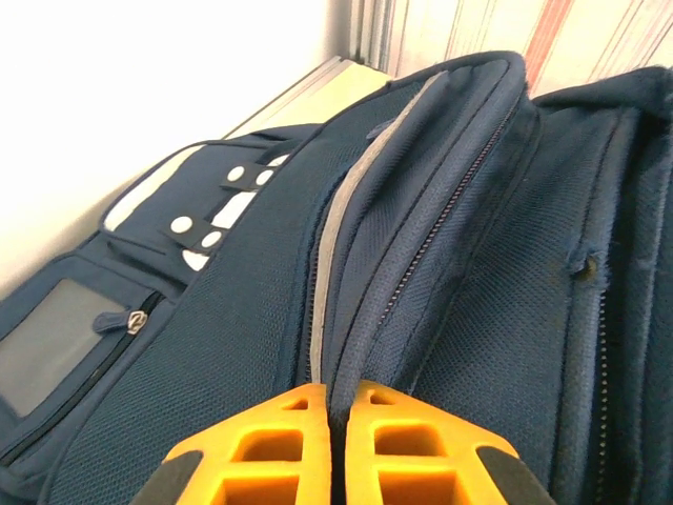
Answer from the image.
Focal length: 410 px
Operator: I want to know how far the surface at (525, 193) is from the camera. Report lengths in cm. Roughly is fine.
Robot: Looks like 12 cm.
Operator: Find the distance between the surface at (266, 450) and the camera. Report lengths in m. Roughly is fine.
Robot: I'd estimate 0.07 m.
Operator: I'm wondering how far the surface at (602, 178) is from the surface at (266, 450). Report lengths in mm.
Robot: I'd say 112 mm.
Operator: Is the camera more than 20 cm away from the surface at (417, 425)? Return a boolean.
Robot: False
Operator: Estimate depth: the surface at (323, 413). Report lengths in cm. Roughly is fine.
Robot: I'd estimate 8 cm.
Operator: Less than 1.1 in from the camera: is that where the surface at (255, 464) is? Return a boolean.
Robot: False
